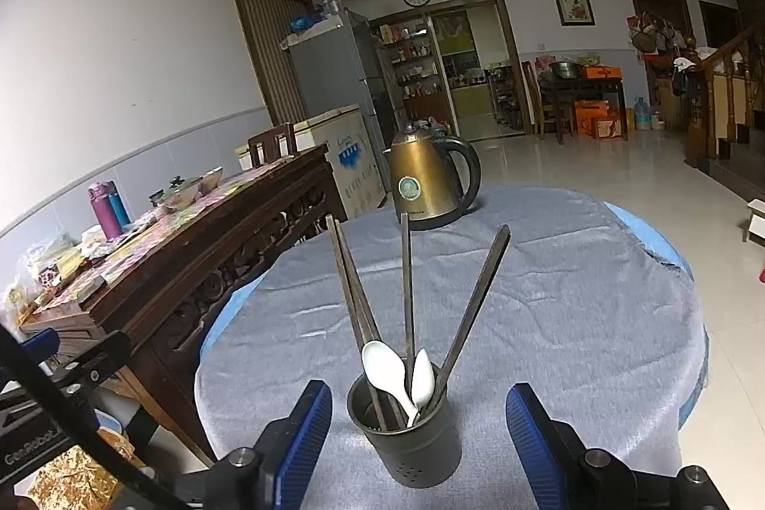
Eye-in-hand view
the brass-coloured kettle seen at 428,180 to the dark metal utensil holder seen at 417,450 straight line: 59.1cm
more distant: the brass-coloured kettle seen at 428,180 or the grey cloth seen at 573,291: The brass-coloured kettle
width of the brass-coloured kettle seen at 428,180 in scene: 19.7cm
